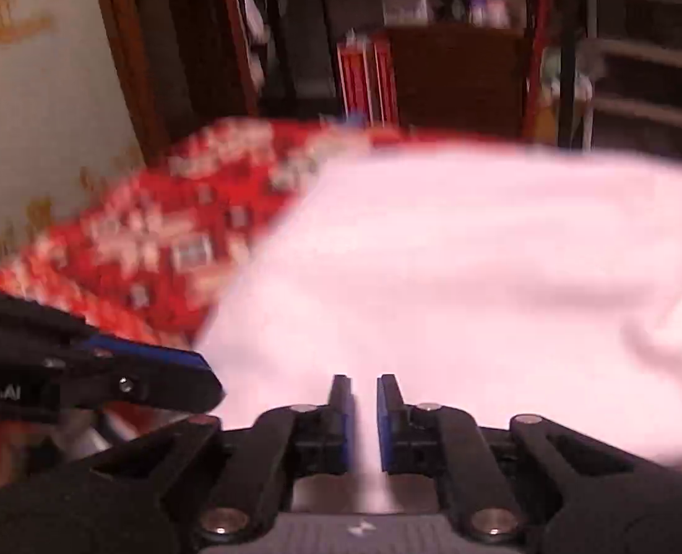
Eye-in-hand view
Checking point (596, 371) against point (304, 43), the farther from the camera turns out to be point (304, 43).
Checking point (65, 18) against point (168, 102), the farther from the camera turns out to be point (168, 102).
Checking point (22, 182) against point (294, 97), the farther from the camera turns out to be point (294, 97).
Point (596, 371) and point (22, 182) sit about 146.3 centimeters from each other.
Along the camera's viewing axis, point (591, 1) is 115.4 centimeters out.
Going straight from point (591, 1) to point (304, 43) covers 137.8 centimeters.
